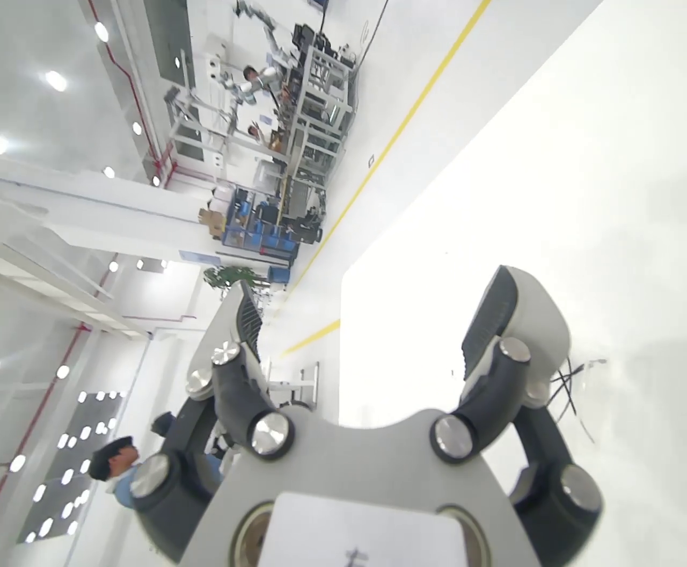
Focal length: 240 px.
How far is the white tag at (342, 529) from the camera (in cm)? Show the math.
Actual size ≈ 3.5 cm
Edge pixels: (268, 529), (461, 529)
Apparent size = 461 - 268 = 193 px
Depth = focal length · actual size / apparent size = 240 · 3.5 / 193 = 4.4 cm
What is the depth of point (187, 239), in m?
4.934
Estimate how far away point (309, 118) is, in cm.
366.9
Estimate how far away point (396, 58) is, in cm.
259.0
